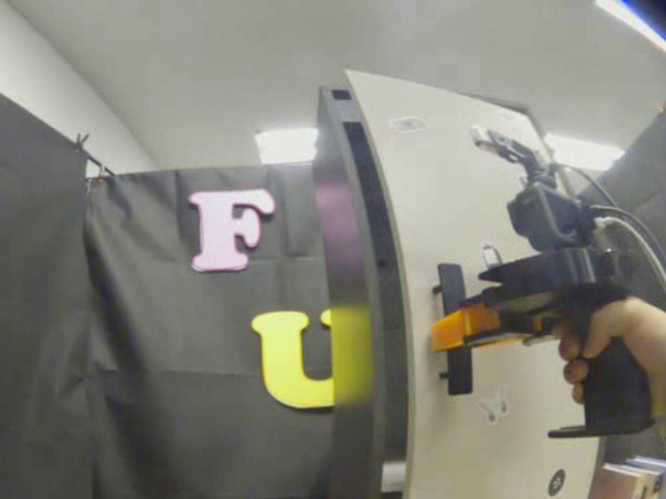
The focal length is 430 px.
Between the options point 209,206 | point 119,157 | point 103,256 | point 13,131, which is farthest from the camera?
point 119,157

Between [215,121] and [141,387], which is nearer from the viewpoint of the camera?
[141,387]

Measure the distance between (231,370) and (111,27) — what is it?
243.1 centimetres

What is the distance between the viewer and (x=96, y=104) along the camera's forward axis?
8.507ft

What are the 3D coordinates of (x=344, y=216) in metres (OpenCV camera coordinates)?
(0.020, -0.057, 0.663)

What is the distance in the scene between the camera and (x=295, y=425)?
1036 millimetres

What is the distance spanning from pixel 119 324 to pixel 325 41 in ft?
8.209

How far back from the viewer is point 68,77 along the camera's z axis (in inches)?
87.01

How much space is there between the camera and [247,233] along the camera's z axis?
147.1cm

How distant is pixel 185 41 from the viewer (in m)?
2.427

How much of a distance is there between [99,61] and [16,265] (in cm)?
227.2

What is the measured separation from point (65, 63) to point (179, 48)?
756 mm

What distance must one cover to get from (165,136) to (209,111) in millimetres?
537

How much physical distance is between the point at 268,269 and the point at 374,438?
97.4 cm

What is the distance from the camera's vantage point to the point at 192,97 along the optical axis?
9.864 ft

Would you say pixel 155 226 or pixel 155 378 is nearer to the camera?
pixel 155 378

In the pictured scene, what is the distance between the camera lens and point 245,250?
1430 mm

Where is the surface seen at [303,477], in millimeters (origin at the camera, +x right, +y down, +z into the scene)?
(-29, 649, 963)

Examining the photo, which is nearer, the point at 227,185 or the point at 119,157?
the point at 227,185

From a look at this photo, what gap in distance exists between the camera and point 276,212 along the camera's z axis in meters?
1.556

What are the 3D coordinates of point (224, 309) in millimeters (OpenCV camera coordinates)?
(-332, 209, 1260)

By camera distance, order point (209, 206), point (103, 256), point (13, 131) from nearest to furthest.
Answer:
1. point (13, 131)
2. point (103, 256)
3. point (209, 206)

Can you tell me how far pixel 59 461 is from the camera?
2.452ft
